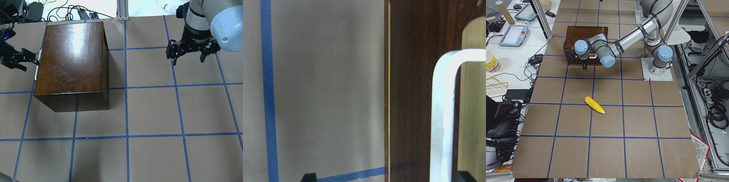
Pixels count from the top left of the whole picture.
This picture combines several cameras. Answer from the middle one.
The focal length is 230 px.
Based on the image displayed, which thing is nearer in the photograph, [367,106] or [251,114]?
[251,114]

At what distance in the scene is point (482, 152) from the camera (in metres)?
0.145

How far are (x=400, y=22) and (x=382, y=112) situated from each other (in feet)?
0.374

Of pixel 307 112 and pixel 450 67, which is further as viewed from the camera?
pixel 307 112

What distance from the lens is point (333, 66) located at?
26.8 cm

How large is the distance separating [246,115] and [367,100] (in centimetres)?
13.7

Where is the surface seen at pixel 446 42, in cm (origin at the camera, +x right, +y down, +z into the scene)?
(6.6, -3.9, 18.2)

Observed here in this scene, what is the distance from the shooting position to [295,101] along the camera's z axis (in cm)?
25.4

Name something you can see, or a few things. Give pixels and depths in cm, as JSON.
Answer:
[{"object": "white handle", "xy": [443, 133], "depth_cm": 13.6}]

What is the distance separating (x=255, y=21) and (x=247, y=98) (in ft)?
0.263

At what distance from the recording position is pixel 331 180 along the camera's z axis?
276 millimetres

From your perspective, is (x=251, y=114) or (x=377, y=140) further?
(x=377, y=140)

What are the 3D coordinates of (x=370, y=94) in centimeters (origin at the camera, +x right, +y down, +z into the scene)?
(0.8, 0.5, 28.8)

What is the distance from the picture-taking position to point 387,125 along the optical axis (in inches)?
11.33

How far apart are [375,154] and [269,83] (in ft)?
0.514

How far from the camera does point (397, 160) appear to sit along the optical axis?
272 mm

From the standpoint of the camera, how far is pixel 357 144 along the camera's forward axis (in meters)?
0.286

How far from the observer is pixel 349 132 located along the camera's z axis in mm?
281
